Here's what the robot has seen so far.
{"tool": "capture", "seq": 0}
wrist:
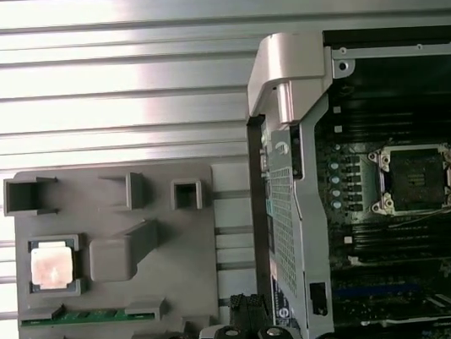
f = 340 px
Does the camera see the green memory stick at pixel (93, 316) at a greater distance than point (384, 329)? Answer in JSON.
{"answer": true}
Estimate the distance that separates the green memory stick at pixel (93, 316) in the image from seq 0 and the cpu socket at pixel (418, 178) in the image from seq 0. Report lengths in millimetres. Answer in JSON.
{"answer_mm": 375}
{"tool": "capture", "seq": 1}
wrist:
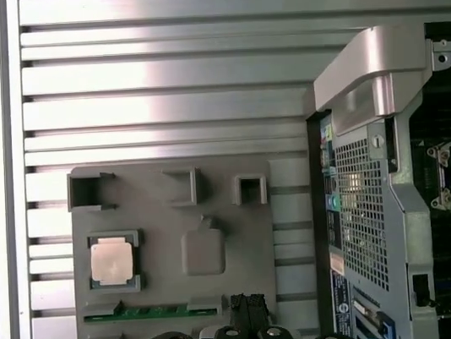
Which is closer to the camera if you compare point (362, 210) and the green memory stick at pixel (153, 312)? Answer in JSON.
{"answer": "point (362, 210)"}
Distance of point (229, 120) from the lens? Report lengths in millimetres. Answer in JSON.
{"answer_mm": 379}
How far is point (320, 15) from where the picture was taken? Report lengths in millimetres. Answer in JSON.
{"answer_mm": 387}
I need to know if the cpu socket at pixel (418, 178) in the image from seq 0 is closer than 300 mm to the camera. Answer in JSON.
{"answer": false}
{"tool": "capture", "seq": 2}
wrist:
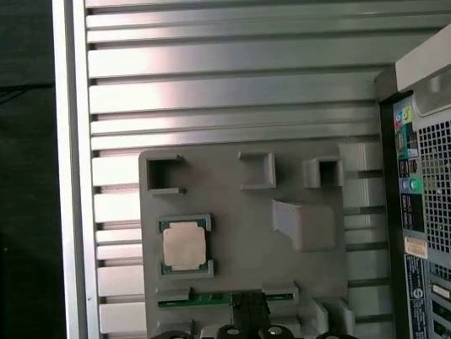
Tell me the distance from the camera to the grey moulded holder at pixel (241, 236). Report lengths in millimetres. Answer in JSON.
{"answer_mm": 358}
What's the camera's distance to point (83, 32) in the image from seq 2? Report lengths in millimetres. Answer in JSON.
{"answer_mm": 374}
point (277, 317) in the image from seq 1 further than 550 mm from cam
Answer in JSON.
{"answer": false}
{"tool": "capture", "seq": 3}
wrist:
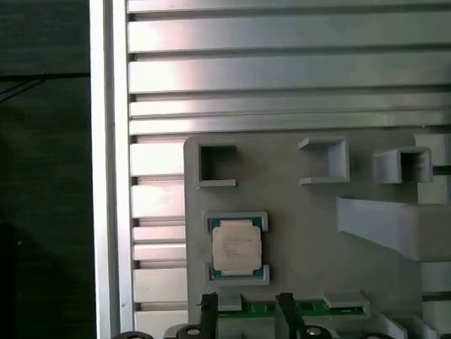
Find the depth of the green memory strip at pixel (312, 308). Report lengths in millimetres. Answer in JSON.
{"answer_mm": 291}
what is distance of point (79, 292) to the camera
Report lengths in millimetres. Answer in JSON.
{"answer_mm": 1142}
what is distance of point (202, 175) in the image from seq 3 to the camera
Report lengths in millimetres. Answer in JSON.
{"answer_mm": 286}
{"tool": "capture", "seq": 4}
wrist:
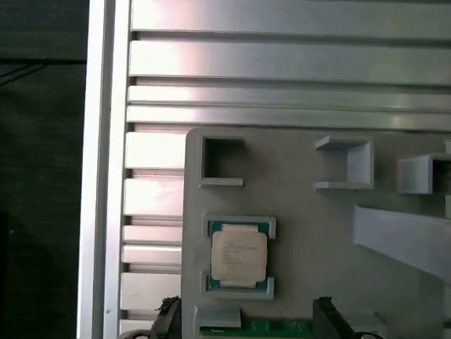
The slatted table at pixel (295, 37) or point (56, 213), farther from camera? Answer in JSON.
{"answer": "point (56, 213)"}
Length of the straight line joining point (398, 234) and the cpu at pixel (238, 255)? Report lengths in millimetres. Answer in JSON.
{"answer_mm": 115}
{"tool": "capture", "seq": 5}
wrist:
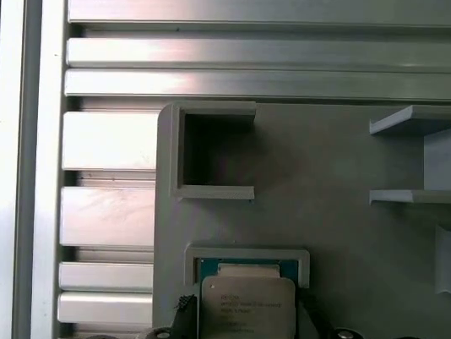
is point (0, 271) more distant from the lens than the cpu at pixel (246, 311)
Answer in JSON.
{"answer": true}
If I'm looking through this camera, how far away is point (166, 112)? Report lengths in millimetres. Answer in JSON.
{"answer_mm": 172}
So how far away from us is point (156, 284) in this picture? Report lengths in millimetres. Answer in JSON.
{"answer_mm": 165}
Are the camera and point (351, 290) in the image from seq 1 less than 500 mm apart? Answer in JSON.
{"answer": true}
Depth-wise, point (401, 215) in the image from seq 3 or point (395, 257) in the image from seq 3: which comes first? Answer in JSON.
{"answer": "point (401, 215) in the image from seq 3"}
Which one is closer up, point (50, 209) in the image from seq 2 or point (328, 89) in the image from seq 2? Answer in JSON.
{"answer": "point (328, 89) in the image from seq 2"}
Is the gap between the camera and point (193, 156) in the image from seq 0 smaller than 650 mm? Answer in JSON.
{"answer": true}
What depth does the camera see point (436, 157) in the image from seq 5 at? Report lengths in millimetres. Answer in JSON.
{"answer_mm": 158}
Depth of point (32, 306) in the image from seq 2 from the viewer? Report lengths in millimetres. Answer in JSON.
{"answer_mm": 1172}
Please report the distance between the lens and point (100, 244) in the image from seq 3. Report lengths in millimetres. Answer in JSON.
{"answer_mm": 317}
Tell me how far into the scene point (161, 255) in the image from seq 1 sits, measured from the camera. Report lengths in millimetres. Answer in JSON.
{"answer_mm": 363}
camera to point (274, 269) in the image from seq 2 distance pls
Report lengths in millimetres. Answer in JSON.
{"answer_mm": 357}
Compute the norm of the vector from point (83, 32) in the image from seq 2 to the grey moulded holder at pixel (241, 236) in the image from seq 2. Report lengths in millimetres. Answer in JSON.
{"answer_mm": 285}
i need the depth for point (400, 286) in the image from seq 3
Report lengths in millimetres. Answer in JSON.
{"answer_mm": 307}
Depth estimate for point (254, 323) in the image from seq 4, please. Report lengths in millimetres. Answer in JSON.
{"answer_mm": 262}
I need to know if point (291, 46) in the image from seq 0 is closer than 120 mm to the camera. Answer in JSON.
{"answer": false}
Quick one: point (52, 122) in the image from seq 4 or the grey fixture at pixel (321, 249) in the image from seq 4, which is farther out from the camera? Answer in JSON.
{"answer": "point (52, 122) in the image from seq 4"}
